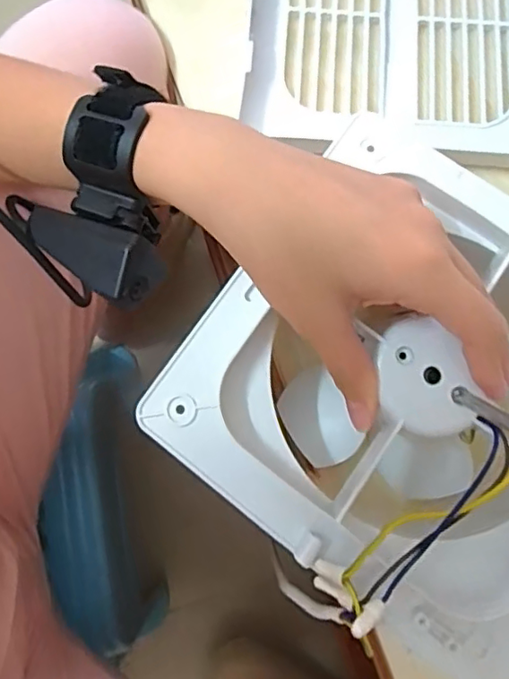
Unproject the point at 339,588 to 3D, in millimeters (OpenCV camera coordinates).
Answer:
(34, 98, 268)

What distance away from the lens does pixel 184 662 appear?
724mm

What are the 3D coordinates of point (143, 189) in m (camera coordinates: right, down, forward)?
(-0.048, -0.066, 0.231)

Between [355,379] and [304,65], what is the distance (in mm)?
207

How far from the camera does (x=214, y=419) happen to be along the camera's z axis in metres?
0.279

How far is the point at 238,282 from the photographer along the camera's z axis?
10.91 inches

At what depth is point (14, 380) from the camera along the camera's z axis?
16.41 inches

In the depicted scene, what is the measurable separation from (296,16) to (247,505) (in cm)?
29.0

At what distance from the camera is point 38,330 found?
0.406 m

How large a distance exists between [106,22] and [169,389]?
24.4cm

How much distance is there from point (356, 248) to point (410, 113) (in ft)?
0.579

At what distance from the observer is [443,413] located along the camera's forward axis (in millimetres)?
262

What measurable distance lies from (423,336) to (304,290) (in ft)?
0.224

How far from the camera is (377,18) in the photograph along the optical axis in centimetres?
34.0

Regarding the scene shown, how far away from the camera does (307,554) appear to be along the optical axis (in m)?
0.273

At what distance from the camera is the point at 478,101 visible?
1.116ft

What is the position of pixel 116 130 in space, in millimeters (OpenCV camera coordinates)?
(-58, -88, 220)
